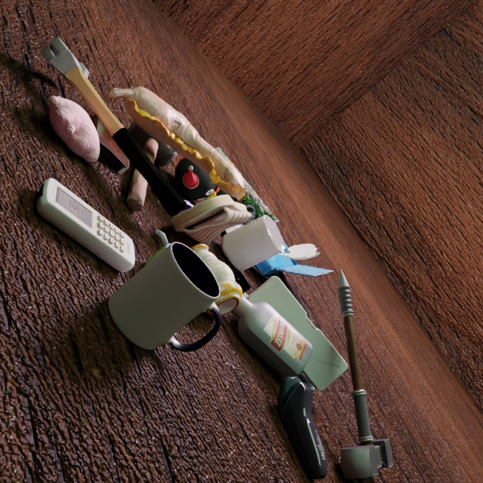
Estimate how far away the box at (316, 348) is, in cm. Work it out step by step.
Edge pixels: (248, 295), (324, 389)
Real size ≈ 20.3 cm
Size in pixels = √((324 − 248)² + (389 − 295)²) = 121 px
Focal length ≈ 620 px
Distance from the camera = focal length × real size / size in pixels = 620 × 20.3 / 121 = 104.0 cm
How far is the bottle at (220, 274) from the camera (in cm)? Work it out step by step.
Edge pixels: (202, 243), (232, 311)
Real size ≈ 10.8 cm
Size in pixels = √((232 − 202)² + (311 − 243)²) = 74 px
Distance from the camera = focal length × real size / size in pixels = 620 × 10.8 / 74 = 90.5 cm
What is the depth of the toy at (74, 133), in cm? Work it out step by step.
Edge pixels: (49, 97), (99, 155)
Real size ≈ 10.9 cm
Size in pixels = √((99 − 49)² + (155 − 97)²) = 77 px
Distance from the camera = focal length × real size / size in pixels = 620 × 10.9 / 77 = 87.8 cm
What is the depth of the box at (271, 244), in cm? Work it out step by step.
Edge pixels: (228, 260), (314, 245)
Real size ≈ 16.2 cm
Size in pixels = √((314 − 228)² + (260 − 245)²) = 87 px
Distance from the camera = focal length × real size / size in pixels = 620 × 16.2 / 87 = 115.4 cm
